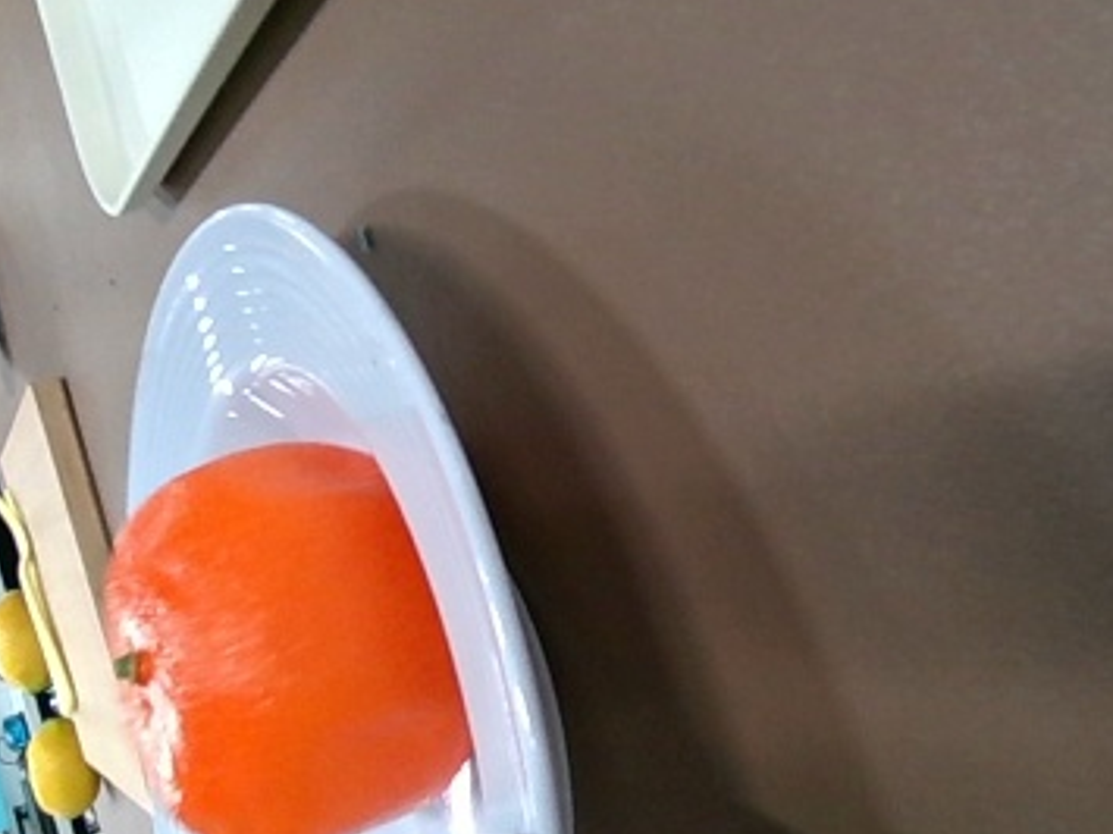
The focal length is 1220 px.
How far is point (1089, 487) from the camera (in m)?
0.111
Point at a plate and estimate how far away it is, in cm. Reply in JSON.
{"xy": [274, 343], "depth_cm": 21.6}
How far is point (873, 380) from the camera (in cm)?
13.2
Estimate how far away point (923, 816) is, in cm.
14.1
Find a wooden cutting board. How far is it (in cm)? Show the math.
Position in the image: (45, 475)
Opposite edges: (22, 397), (143, 806)
Span in pixels = √((143 - 22)² + (806 - 397)²) = 427 px
True span ≈ 24.3 cm
Distance = focal length × true span / span in pixels = 1220 × 24.3 / 427 = 69.4 cm
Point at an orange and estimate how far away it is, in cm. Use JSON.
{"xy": [296, 713], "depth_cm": 18.3}
